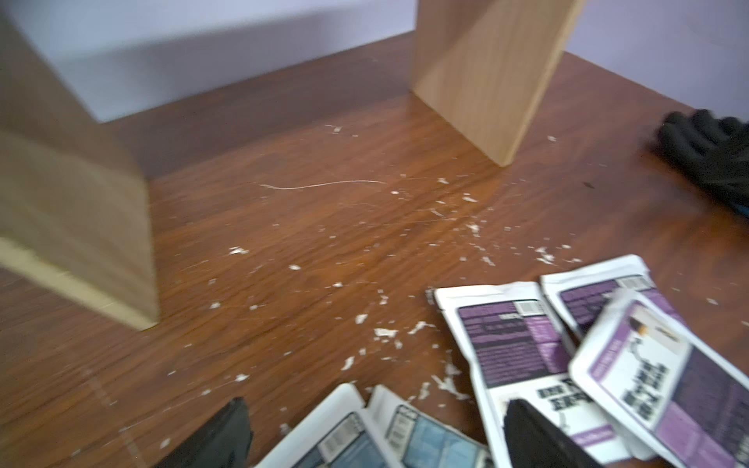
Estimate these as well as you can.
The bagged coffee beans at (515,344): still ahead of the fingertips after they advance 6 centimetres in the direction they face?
Yes.
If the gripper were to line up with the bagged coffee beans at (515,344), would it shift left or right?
Right.
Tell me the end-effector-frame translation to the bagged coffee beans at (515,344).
10.6 centimetres right, 5.9 centimetres down and 8.6 centimetres forward.
